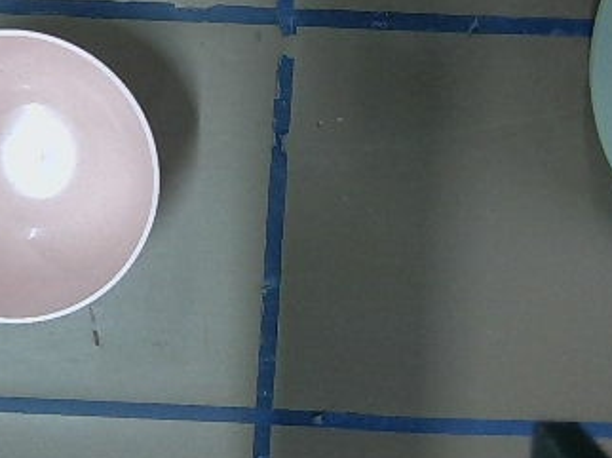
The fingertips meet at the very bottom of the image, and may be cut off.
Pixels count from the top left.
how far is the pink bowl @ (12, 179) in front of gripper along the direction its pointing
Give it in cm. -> 34.8 cm
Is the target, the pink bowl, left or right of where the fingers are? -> Left
